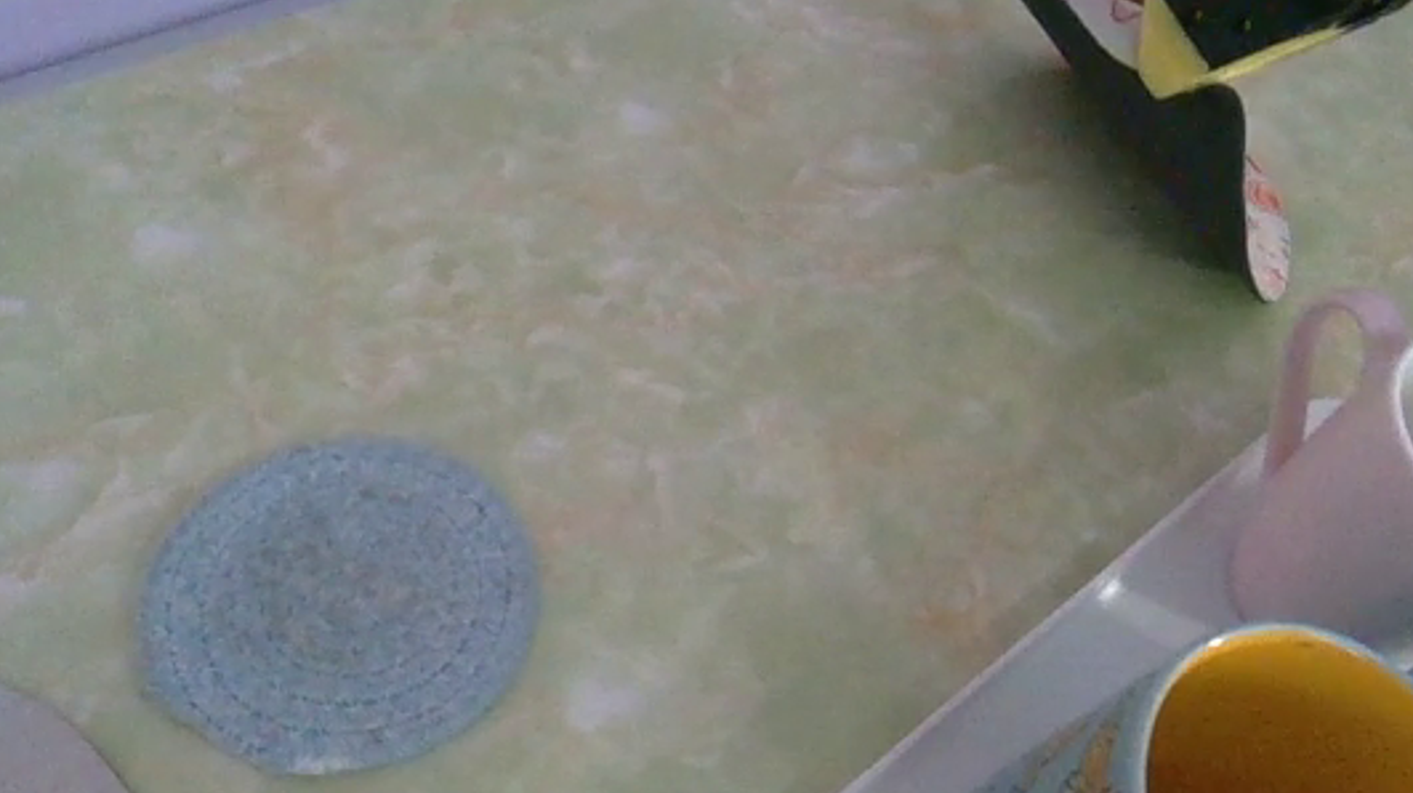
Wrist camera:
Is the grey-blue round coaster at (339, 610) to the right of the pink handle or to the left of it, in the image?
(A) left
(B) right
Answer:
A
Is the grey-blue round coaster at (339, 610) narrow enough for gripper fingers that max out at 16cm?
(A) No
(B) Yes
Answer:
B
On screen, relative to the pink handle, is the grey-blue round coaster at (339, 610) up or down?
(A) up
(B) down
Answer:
B
